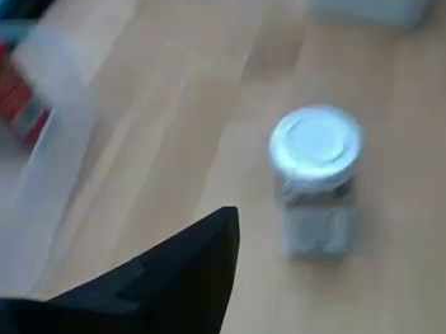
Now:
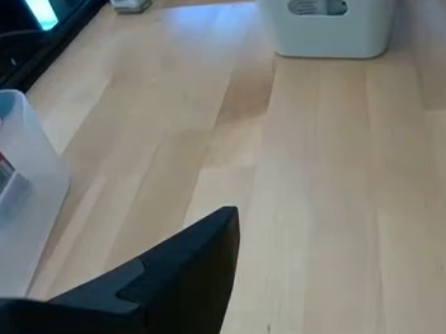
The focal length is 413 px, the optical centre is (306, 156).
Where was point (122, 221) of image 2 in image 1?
[149, 166]
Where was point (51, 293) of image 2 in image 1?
[83, 228]
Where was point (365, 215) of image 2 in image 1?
[378, 195]
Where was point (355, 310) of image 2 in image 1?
[357, 284]
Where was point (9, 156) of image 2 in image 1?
[41, 87]
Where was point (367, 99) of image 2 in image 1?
[396, 73]
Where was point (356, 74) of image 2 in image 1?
[388, 42]
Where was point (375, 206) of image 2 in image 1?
[388, 188]
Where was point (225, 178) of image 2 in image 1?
[249, 137]
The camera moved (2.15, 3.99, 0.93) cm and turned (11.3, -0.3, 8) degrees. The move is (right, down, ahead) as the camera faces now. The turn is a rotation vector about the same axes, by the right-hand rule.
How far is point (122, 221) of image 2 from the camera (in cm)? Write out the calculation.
Match in image 1: (149, 166)
Lens distortion: small
Corrected for the turn = (149, 166) rotated by (-11.3, 0.3, -8) degrees = (156, 271)
Disparity in y = 271 − 221 = 50 px
Pixels from centre = 271 − 156 = 115 px
Depth = (focal length × move down − pixels from centre × move ahead) / disparity = (413 × 3.99 − 115 × 0.93) / 50 = (1647.87 − 106.95) / 50 = 1540.92 / 50 = 30.8 cm
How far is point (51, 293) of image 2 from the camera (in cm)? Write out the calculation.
Match in image 1: (83, 228)
Lens distortion: small
Corrected for the turn = (83, 228) rotated by (-11.3, 0.3, -8) degrees = (90, 349)
Disparity in y = 349 − 293 = 56 px
Pixels from centre = 349 − 156 = 193 px
Depth = (focal length × move down − pixels from centre × move ahead) / disparity = (413 × 3.99 − 193 × 0.93) / 56 = (1647.87 − 179.49) / 56 = 1468.38 / 56 = 26.2 cm
